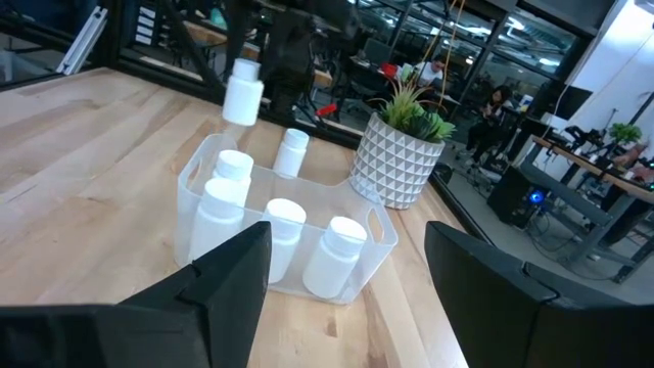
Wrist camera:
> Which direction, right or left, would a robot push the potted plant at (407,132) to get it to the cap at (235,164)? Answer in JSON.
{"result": "left"}
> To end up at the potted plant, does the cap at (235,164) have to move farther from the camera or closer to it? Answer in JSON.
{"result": "farther"}
